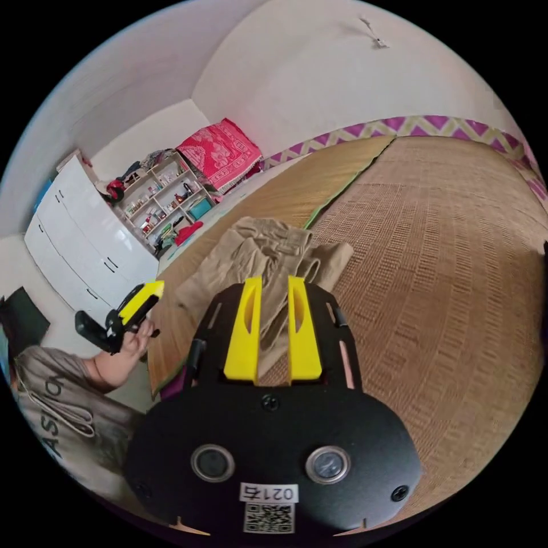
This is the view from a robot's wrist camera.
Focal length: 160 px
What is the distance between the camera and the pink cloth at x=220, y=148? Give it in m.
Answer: 2.88
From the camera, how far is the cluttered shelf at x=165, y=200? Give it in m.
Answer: 3.27
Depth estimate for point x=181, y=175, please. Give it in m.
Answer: 3.09
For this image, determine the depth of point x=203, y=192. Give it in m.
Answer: 3.54
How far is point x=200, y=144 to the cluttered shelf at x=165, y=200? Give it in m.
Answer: 1.61
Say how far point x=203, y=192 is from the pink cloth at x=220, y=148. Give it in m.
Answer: 1.18
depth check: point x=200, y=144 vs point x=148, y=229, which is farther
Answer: point x=148, y=229
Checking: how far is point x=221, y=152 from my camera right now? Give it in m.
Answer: 2.92
